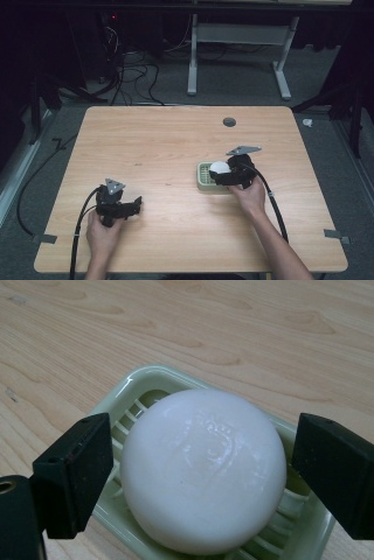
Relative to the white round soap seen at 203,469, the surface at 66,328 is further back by 5.1 inches.
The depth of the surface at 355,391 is 6.5 inches.
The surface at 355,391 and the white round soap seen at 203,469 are 5.2 inches apart.
